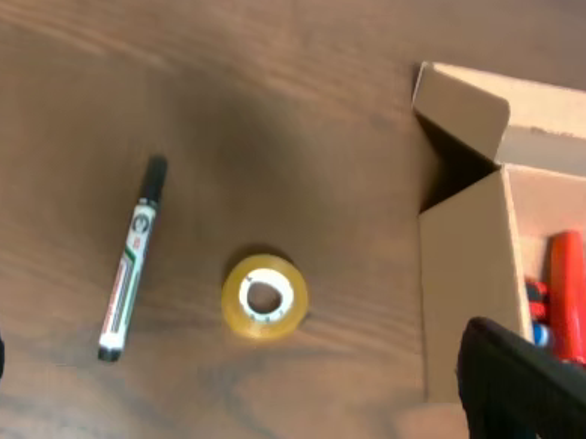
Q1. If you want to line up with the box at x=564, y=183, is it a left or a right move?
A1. I'd say right.

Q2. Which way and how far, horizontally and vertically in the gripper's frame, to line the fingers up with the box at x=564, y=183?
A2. It's 8.5 inches to the right and 2.8 inches down in the gripper's frame.

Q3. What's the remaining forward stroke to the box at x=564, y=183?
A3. The box at x=564, y=183 is 8.0 inches ahead.

